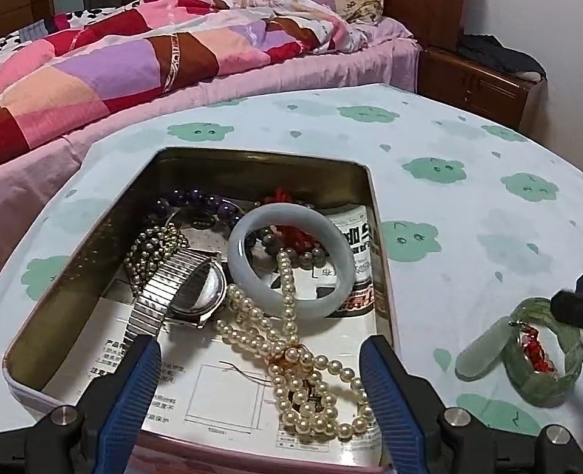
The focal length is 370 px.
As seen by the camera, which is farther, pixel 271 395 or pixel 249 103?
pixel 249 103

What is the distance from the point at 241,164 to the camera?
25.2cm

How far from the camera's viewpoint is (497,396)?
0.161 meters

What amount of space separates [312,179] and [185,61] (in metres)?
0.790

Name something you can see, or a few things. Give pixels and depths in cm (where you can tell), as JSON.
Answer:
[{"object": "pink tin box", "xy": [193, 469], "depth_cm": 10.6}, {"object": "green bangle", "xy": [545, 360]}, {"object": "pale green pendant", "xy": [483, 353], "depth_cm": 17.3}, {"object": "metal watch", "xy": [188, 293], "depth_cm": 17.2}, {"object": "patchwork quilt", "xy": [109, 67], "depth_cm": 73.9}, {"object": "pearl necklace", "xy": [303, 372]}]

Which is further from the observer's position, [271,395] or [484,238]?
[484,238]

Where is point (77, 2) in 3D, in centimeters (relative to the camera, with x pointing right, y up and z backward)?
(-207.1, 238.4, -273.7)

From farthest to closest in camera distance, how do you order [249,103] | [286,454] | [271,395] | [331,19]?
[331,19] > [249,103] > [271,395] > [286,454]

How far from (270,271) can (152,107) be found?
0.729 meters

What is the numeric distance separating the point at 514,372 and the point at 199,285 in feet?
0.572

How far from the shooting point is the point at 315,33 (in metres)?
1.189

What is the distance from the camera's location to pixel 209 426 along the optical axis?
140mm

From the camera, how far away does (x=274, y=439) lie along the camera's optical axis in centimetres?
14.1

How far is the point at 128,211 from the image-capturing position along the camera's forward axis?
207 mm

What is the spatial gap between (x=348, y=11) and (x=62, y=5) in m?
3.010

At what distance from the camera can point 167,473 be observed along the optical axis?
4.56 inches

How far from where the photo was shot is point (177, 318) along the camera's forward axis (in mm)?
172

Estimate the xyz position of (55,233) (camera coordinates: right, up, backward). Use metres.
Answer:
(-0.167, 0.004, -0.228)
